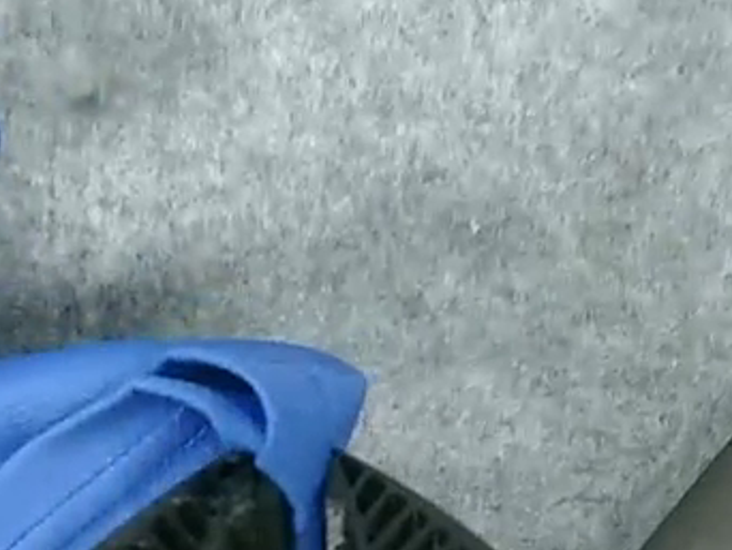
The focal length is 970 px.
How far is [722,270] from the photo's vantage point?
0.736ft

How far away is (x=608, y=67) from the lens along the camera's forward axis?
0.22m

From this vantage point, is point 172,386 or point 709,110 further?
point 709,110

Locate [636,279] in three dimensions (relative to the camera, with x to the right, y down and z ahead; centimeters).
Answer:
(6.1, 0.1, 21.9)

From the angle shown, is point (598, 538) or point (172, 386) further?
point (598, 538)

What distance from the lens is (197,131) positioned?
0.19 meters

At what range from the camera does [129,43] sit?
191 mm

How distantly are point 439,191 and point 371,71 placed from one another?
28 mm

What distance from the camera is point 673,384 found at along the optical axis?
0.22m

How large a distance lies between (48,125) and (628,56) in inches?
4.88

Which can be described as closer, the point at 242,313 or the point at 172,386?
the point at 172,386

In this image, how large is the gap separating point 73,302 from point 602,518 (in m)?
0.12

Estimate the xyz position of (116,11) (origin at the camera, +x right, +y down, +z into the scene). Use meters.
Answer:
(-0.048, -0.050, 0.190)

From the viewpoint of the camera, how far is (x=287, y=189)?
0.20 meters

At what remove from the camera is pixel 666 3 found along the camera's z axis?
221 mm

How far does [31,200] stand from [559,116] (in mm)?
111

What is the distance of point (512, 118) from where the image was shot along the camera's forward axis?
21.2 centimetres

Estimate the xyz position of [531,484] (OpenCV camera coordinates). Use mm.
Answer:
(36, 46, 211)

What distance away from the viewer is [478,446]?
0.681ft

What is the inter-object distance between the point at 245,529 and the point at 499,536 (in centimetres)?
10.4

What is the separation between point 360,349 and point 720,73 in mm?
104
